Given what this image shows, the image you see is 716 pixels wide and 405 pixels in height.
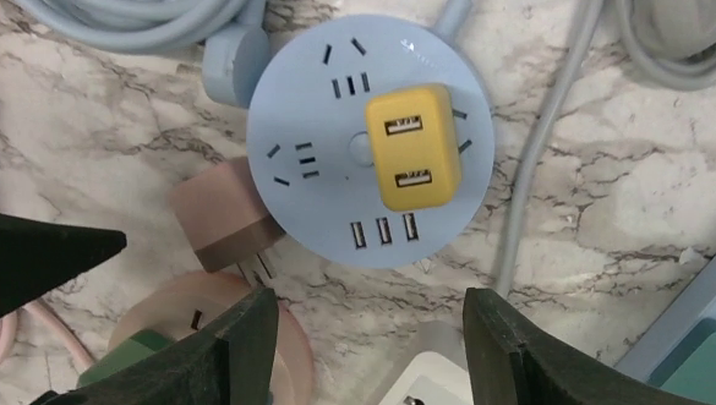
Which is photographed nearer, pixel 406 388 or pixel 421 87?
pixel 421 87

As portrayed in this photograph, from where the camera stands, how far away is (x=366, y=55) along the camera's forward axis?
0.218 meters

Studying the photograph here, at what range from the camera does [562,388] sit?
72 mm

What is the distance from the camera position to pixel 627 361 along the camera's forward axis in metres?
0.240

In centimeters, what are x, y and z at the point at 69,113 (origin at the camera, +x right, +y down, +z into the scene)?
(-15.2, -4.7, 29.3)

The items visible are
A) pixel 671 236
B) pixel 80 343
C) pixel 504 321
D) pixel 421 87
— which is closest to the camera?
pixel 504 321

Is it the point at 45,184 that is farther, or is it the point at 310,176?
the point at 45,184

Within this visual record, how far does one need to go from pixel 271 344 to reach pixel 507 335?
65 millimetres

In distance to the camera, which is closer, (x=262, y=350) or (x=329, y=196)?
(x=262, y=350)

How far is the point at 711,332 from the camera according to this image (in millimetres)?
202

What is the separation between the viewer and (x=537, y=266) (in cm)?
24.9

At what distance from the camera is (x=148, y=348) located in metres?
0.264

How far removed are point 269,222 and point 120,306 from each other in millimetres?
124

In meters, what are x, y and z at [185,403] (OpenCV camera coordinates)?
(-0.026, 0.030, 0.080)

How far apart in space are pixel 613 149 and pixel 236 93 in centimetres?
16.6

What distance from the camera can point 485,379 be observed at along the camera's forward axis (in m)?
0.114

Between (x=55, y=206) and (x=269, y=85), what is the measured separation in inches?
6.41

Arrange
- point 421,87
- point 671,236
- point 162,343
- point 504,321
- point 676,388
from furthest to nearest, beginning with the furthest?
1. point 162,343
2. point 671,236
3. point 676,388
4. point 421,87
5. point 504,321

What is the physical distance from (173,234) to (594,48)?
0.751 ft

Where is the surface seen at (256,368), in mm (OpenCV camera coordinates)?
(-23, 38, 122)

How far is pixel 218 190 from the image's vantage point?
253 millimetres

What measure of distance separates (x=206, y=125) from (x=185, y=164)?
0.081 feet

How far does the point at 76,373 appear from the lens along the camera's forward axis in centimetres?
33.7
